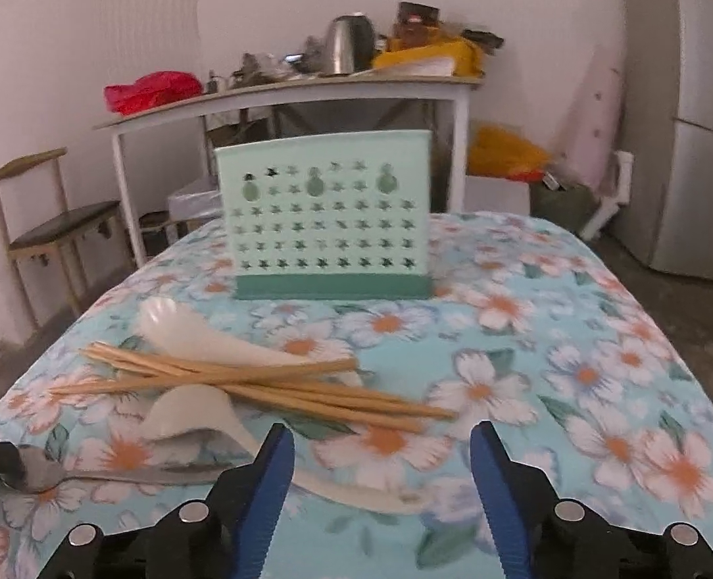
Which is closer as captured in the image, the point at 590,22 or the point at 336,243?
the point at 336,243

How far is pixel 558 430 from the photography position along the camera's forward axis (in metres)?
0.195

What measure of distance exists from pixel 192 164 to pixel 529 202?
193.9 centimetres

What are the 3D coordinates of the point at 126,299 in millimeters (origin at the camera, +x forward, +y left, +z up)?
(360, 231, -4)

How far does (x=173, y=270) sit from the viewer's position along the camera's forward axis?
0.425 metres

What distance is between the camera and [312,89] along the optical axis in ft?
3.048

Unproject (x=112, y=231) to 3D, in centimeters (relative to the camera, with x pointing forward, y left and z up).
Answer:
(144.4, 100.6, 26.5)

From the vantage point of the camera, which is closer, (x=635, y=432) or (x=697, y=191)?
(x=635, y=432)

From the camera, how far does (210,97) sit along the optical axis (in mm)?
964

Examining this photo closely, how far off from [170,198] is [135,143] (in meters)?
0.849

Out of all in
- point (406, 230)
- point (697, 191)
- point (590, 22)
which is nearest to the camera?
point (406, 230)

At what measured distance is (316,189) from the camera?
321mm

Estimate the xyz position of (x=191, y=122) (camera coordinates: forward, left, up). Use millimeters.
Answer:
(2219, 1028, 1057)

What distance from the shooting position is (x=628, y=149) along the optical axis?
1665mm

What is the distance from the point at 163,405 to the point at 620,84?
2.355 m

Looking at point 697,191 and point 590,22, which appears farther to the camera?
point 590,22

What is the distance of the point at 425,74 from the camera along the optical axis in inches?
32.87

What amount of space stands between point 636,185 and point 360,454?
207.0 cm

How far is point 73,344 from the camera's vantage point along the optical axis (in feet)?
0.971

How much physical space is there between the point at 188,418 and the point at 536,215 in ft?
6.168

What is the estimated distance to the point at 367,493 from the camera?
16.8 cm

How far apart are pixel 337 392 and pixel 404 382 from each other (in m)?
0.042

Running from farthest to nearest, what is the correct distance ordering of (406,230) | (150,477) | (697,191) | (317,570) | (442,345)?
(697,191) → (406,230) → (442,345) → (150,477) → (317,570)
